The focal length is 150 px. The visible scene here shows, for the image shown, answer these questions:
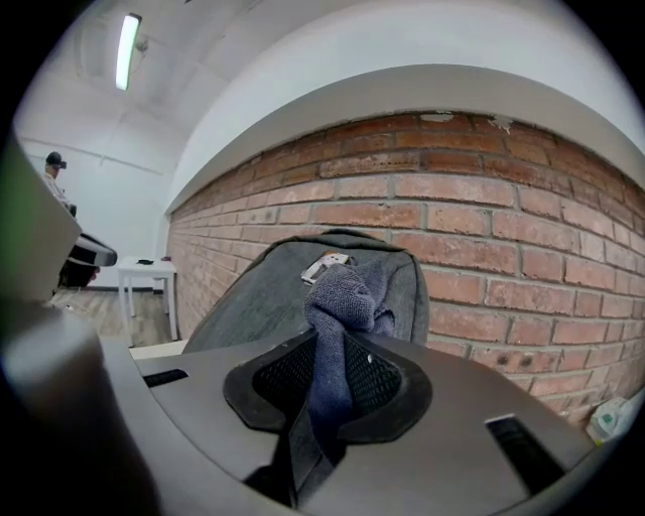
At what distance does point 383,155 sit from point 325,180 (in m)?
0.144

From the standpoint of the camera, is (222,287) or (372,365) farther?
(222,287)

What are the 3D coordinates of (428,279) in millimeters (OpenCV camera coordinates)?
(166, 38, 227)

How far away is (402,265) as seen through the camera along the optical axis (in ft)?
0.519

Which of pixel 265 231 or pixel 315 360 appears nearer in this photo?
pixel 315 360

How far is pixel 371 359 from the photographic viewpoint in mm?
71

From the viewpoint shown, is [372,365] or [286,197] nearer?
[372,365]

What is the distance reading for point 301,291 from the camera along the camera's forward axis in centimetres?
18.0

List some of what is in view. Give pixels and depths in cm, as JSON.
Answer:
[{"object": "bunched blue terry cloth", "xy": [339, 302], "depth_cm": 10.0}]

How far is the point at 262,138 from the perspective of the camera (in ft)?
1.200

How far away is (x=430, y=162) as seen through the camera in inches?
9.13

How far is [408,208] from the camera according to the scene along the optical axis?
0.251 metres

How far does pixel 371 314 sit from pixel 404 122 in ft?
1.312

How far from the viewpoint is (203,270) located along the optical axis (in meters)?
0.687

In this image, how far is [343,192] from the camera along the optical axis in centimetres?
31.8

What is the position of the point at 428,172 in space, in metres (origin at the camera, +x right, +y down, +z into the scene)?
(0.186, -0.156, 0.234)

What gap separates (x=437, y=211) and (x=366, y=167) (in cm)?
17.0

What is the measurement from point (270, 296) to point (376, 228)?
0.216 metres
